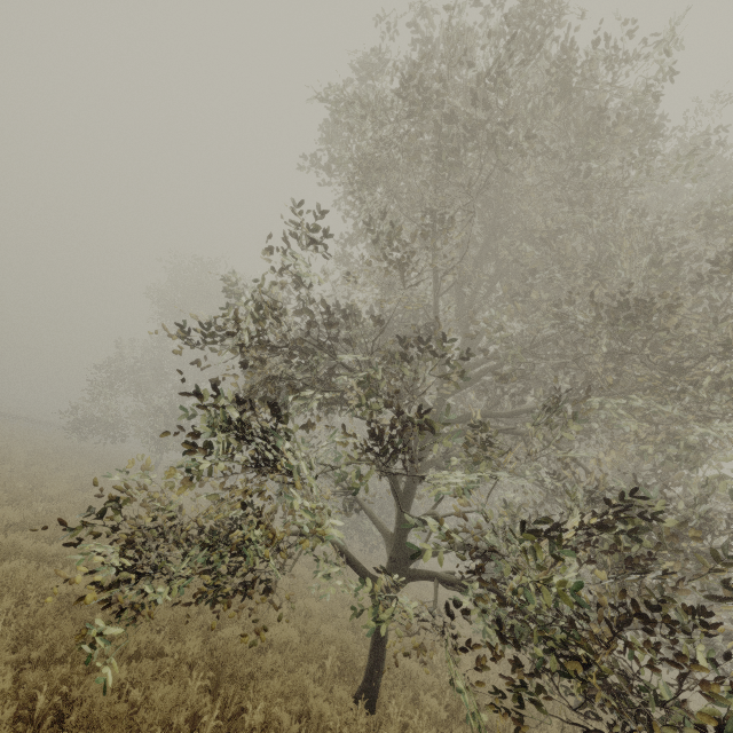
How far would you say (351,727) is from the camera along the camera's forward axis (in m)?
5.38

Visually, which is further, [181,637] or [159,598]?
[181,637]

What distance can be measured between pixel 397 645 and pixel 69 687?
24.4 ft

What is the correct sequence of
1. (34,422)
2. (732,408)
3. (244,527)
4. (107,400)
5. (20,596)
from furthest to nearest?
(34,422), (107,400), (20,596), (732,408), (244,527)

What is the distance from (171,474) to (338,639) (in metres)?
6.42

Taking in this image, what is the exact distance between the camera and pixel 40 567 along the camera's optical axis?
7.71m

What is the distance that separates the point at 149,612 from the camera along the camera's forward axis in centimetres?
402

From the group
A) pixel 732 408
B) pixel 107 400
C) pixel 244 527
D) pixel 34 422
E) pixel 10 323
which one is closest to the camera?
pixel 244 527

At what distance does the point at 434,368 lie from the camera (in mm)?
5629

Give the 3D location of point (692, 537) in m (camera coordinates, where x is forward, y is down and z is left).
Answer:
(4.20, 1.96, -3.73)

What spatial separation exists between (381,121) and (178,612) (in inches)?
428

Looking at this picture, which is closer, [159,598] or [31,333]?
[159,598]

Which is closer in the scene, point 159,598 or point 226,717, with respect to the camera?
point 159,598

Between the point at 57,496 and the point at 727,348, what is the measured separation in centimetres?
1872

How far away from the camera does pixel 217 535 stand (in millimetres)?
6531

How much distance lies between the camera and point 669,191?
412 inches

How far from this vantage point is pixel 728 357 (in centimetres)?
525

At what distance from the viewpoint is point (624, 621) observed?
3.62 m

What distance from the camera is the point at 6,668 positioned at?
16.2 ft

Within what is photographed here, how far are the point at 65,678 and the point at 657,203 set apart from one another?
13.7 meters

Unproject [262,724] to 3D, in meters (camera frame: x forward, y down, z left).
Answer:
(4.83, 4.72, 1.37)

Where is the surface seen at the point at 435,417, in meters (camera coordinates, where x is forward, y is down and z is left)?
(8.15, 1.13, -1.54)
